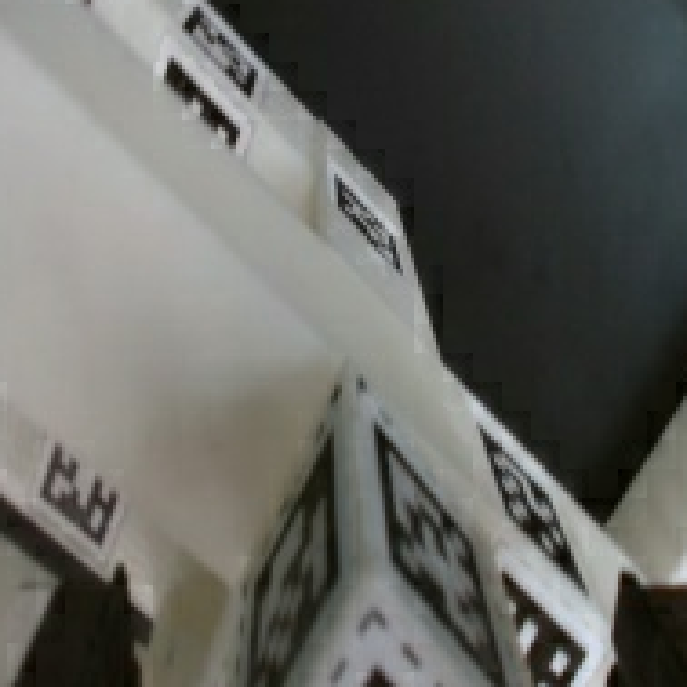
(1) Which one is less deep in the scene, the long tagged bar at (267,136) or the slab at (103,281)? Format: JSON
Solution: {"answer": "slab"}
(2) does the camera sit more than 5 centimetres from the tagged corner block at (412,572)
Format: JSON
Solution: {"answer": true}
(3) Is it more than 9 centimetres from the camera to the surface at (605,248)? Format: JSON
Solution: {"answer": true}
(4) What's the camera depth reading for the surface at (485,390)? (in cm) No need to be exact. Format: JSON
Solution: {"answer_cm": 21}
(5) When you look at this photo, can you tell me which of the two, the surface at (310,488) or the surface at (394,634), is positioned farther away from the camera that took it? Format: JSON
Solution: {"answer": "surface at (310,488)"}
